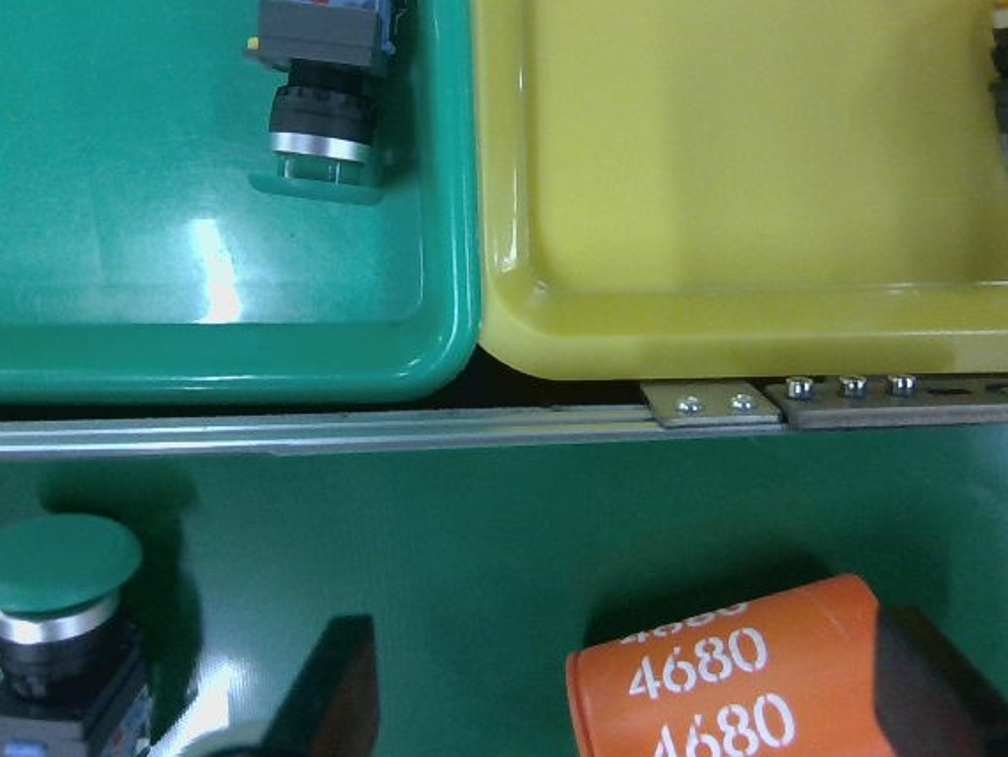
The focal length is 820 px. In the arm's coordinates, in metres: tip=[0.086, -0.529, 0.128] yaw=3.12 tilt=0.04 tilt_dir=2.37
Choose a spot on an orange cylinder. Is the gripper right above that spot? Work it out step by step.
Orange cylinder: at (770, 676)
Spot straight below the gripper: (597, 516)
Gap right in the picture ≈ 0.045 m
Gap up in the picture ≈ -0.043 m
Picture right, in the arm's axes = (cos(yaw), sin(yaw)) = (cos(3.12), sin(3.12)) = (-1.000, 0.022)
Picture up, in the arm's axes = (-sin(yaw), cos(yaw)) = (-0.022, -1.000)
Move = gap right × picture right + gap up × picture up = 0.045 × (-1.000, 0.022) + (-0.043) × (-0.022, -1.000) = (-0.044, 0.044) m
New position = tip + move = (0.086, -0.529) + (-0.044, 0.044) = (0.042, -0.485) m
Distance to move = √((-0.044)² + 0.044²) = 0.062 m
Lined up (within 0.02 m)? 0.062 ≥ 0.02, so no
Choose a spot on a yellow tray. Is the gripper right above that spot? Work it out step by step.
Yellow tray: at (741, 168)
Spot straight below the gripper: (597, 516)
Gap right in the picture ≈ 0.053 m
Gap up in the picture ≈ 0.094 m
Picture right, in the arm's axes = (cos(yaw), sin(yaw)) = (cos(3.12), sin(3.12)) = (-1.000, 0.022)
Picture up, in the arm's axes = (-sin(yaw), cos(yaw)) = (-0.022, -1.000)
Move = gap right × picture right + gap up × picture up = 0.053 × (-1.000, 0.022) + 0.094 × (-0.022, -1.000) = (-0.055, -0.093) m
New position = tip + move = (0.086, -0.529) + (-0.055, -0.093) = (0.031, -0.622) m
Distance to move = √((-0.055)² + (-0.093)²) = 0.108 m
Lined up (within 0.02 m)? 0.108 ≥ 0.02, so no
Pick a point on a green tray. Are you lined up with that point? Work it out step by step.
Green tray: at (152, 280)
Spot straight below the gripper: (597, 516)
Gap right in the picture ≈ -0.140 m
Gap up in the picture ≈ 0.062 m
Picture right, in the arm's axes = (cos(yaw), sin(yaw)) = (cos(3.12), sin(3.12)) = (-1.000, 0.022)
Picture up, in the arm's axes = (-sin(yaw), cos(yaw)) = (-0.022, -1.000)
Move = gap right × picture right + gap up × picture up = -0.140 × (-1.000, 0.022) + 0.062 × (-0.022, -1.000) = (0.139, -0.065) m
New position = tip + move = (0.086, -0.529) + (0.139, -0.065) = (0.225, -0.594) m
Distance to move = √(0.139² + (-0.065)²) = 0.153 m
Lined up (within 0.02 m)? 0.153 ≥ 0.02, so no
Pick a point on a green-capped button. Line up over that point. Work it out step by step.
Green-capped button: at (53, 563)
Spot straight below the gripper: (597, 516)
Gap right in the picture ≈ -0.145 m
Gap up in the picture ≈ -0.008 m
Picture right, in the arm's axes = (cos(yaw), sin(yaw)) = (cos(3.12), sin(3.12)) = (-1.000, 0.022)
Picture up, in the arm's axes = (-sin(yaw), cos(yaw)) = (-0.022, -1.000)
Move = gap right × picture right + gap up × picture up = -0.145 × (-1.000, 0.022) + (-0.008) × (-0.022, -1.000) = (0.145, 0.005) m
New position = tip + move = (0.086, -0.529) + (0.145, 0.005) = (0.231, -0.524) m
Distance to move = √(0.145² + 0.005²) = 0.145 m
Lined up to begin with (within 0.02 m)? 0.145 ≥ 0.02, so no
